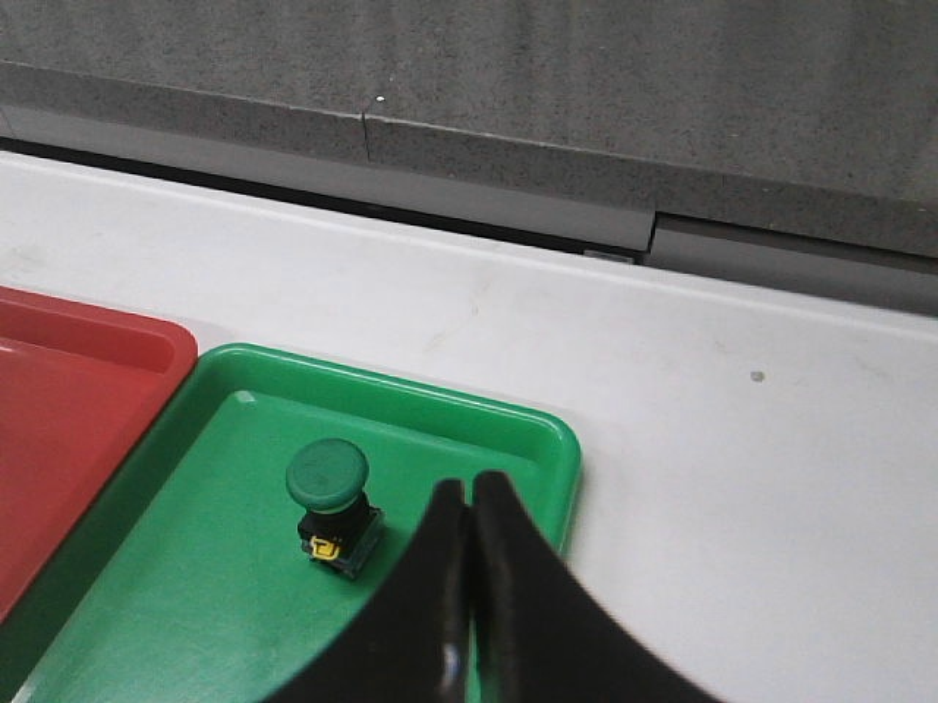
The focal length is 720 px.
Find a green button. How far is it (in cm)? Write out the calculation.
Position in the image: (327, 475)
Opposite edges: (300, 502), (355, 446)
Size in pixels = √((355 − 300)² + (502 − 446)²) = 78 px
True size ≈ 3.6 cm
Distance from the camera = focal length × true size / size in pixels = 720 × 3.6 / 78 = 33.2 cm
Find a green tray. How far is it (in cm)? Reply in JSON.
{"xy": [210, 607], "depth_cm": 37.5}
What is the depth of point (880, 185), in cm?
47.2
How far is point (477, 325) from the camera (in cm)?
52.1
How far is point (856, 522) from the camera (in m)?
0.41
